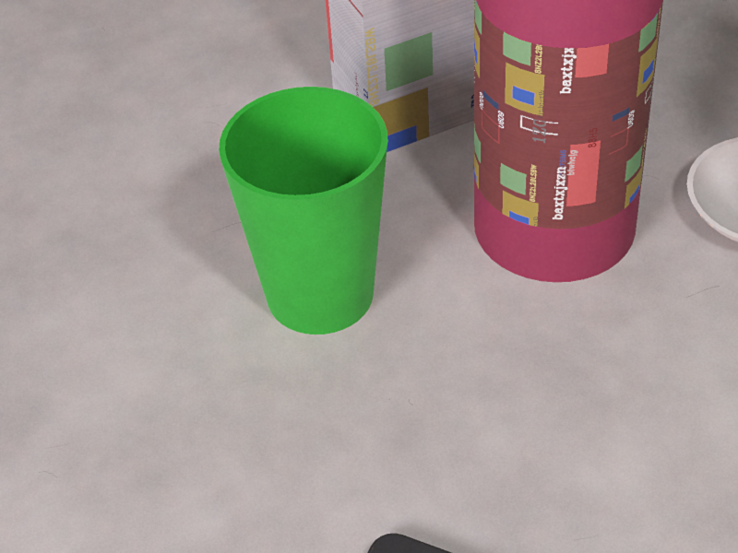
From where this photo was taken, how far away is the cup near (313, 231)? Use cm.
68.4
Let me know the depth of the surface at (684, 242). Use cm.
78.3
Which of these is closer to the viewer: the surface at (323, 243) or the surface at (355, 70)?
surface at (323, 243)
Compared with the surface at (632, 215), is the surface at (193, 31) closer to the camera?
Nope
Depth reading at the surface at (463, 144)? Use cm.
84.6
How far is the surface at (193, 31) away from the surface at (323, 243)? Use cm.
29.3
